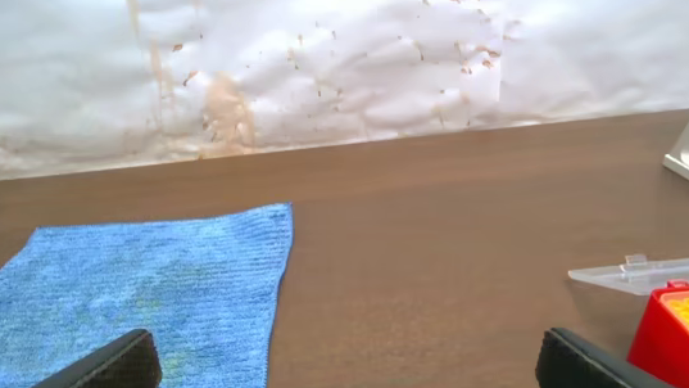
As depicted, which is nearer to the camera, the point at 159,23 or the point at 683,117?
the point at 159,23

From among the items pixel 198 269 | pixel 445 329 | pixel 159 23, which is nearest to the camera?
pixel 445 329

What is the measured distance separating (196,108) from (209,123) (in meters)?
0.027

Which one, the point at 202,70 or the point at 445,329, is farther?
the point at 202,70

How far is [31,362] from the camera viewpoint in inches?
11.81

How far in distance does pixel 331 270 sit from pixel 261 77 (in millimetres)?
318

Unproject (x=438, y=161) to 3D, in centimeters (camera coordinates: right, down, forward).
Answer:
(12.1, -4.2, 54.2)

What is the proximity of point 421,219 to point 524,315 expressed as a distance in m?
0.147

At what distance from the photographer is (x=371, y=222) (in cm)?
43.2

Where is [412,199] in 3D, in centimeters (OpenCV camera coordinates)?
(7.6, 0.7, 46.4)

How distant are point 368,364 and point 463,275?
0.119 m

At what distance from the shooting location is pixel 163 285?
365mm

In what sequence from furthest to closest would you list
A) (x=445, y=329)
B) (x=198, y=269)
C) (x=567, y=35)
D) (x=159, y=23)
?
(x=567, y=35) → (x=159, y=23) → (x=198, y=269) → (x=445, y=329)

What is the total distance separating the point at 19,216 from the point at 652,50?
869 millimetres

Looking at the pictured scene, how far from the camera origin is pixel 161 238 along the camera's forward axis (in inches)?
17.04

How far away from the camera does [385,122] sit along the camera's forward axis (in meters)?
0.607

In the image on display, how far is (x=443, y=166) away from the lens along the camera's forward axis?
52.7 cm

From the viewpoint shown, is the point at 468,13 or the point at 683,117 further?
the point at 683,117

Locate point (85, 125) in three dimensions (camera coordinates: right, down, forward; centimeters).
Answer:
(-36.9, -9.8, 58.5)

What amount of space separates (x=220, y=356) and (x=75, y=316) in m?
0.143

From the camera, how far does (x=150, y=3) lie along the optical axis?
0.521 metres

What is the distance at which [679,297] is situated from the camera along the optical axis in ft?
0.795

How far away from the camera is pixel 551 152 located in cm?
53.9
